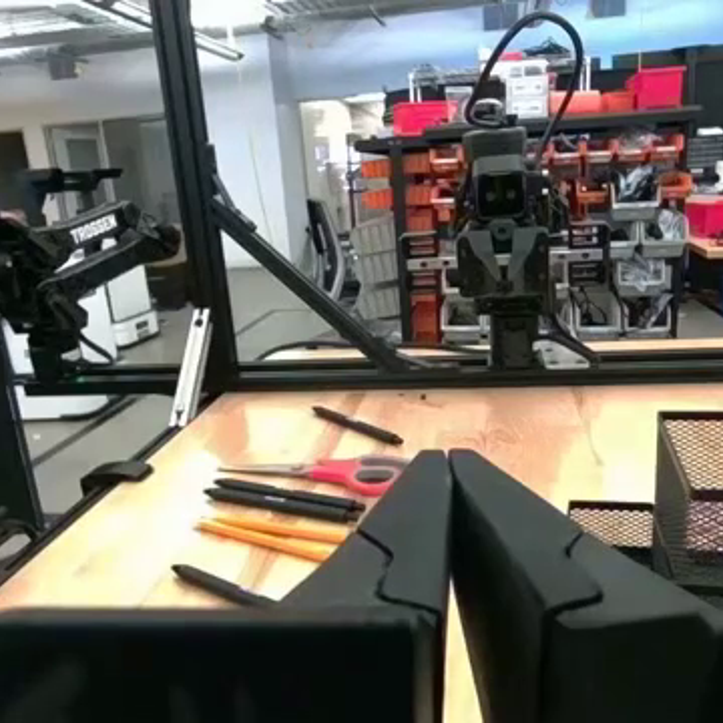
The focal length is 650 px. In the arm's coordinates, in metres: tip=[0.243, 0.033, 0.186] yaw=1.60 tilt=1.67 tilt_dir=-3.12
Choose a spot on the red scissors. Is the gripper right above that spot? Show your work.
Red scissors: at (366, 472)
Where the gripper would land: below the picture
Error right in the picture ≈ -0.036 m
Error up in the picture ≈ 0.403 m
Picture right, in the arm's axes = (cos(yaw), sin(yaw)) = (cos(1.60), sin(1.60)) = (-0.029, 1.000)
Picture up, in the arm's axes = (-sin(yaw), cos(yaw)) = (-1.000, -0.029)
Move = error right × picture right + error up × picture up = -0.036 × (-0.029, 1.000) + 0.403 × (-1.000, -0.029) = (-0.402, -0.048) m
New position = tip + move = (0.243, 0.033) + (-0.402, -0.048) = (-0.159, -0.015) m
Length of the move = √((-0.402)² + (-0.048)²) = 0.405 m
Lined up (within 0.02 m)? 0.405 ≥ 0.02, so no
